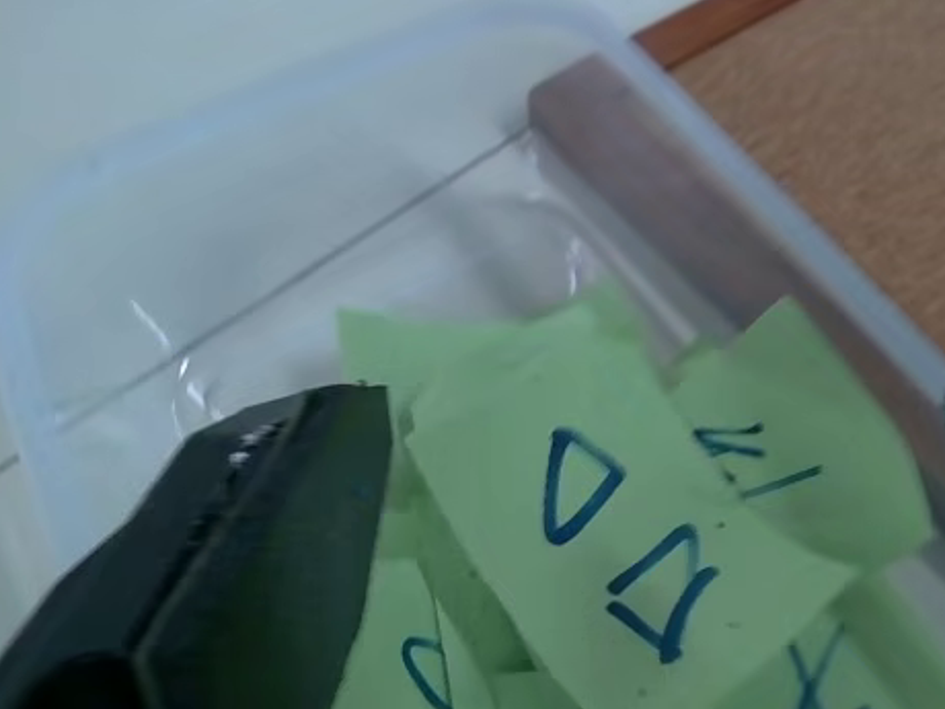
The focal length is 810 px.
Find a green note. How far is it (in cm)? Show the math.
Location: (644, 584)
Edges: (487, 399), (748, 672)
Apparent size = √((748 - 487)² + (672 - 399)²) = 378 px
True size ≈ 7.2 cm
Depth = focal length × true size / apparent size = 810 × 7.2 / 378 = 15.4 cm
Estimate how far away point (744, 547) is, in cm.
15.0
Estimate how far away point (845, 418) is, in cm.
16.0
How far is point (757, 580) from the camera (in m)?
0.15
